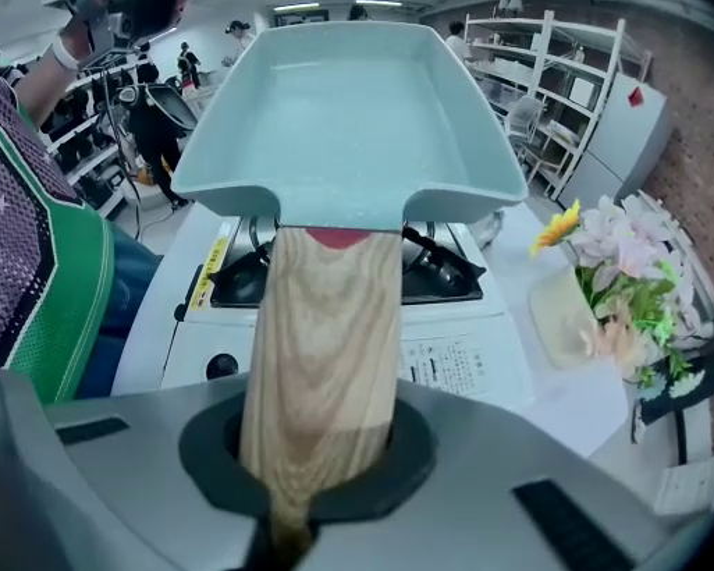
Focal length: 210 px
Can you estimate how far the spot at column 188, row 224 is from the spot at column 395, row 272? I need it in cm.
41.5 cm
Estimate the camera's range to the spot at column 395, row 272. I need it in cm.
7.3 cm
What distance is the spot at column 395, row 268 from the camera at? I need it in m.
0.073 m
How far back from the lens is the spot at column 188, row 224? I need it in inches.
12.1 in
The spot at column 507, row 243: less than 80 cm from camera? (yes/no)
yes
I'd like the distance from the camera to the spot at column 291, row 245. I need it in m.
0.068 m
